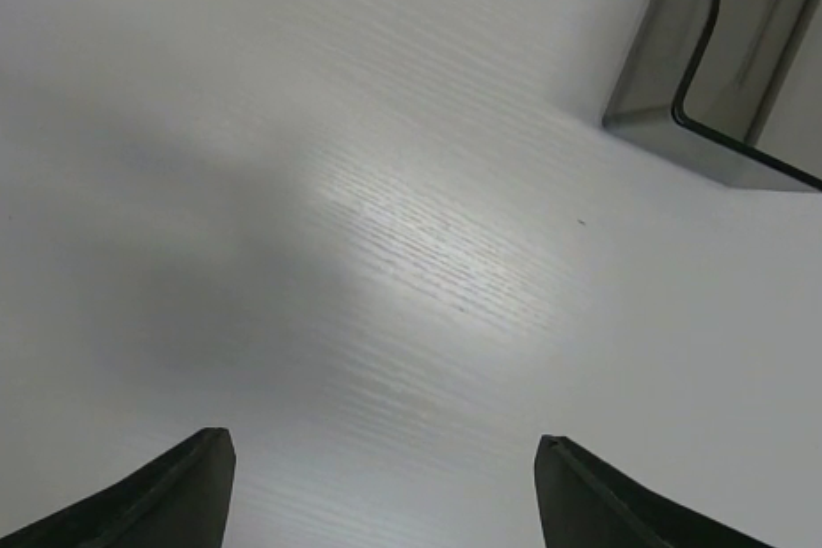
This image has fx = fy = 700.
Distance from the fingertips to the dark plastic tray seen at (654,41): 22 centimetres.
